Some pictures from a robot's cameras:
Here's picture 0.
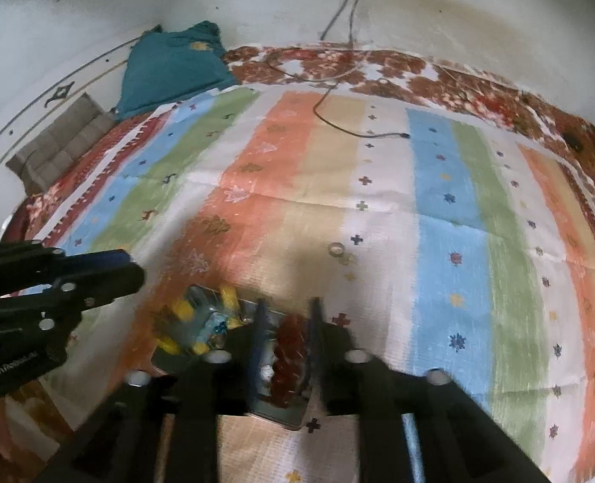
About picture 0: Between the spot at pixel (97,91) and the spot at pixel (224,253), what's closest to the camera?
The spot at pixel (224,253).
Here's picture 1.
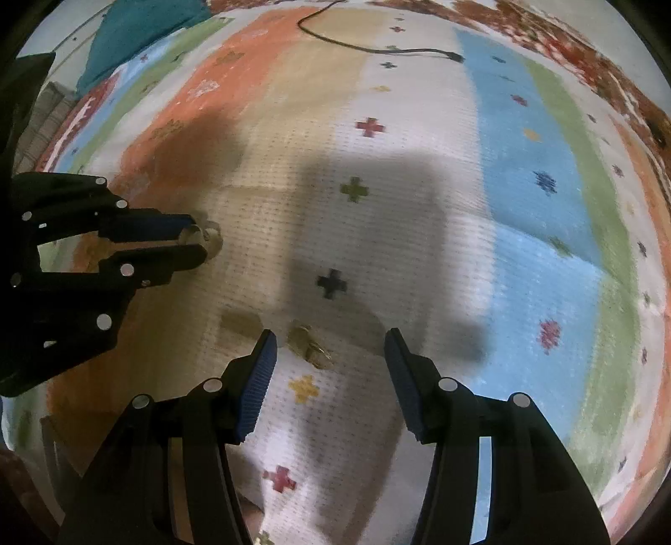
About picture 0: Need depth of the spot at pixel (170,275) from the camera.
12.0 inches.
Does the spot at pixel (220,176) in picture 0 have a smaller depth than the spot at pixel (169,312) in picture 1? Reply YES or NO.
NO.
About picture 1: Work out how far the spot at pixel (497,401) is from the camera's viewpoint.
2.6 inches.
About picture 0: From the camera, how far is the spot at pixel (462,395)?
2.3 inches.
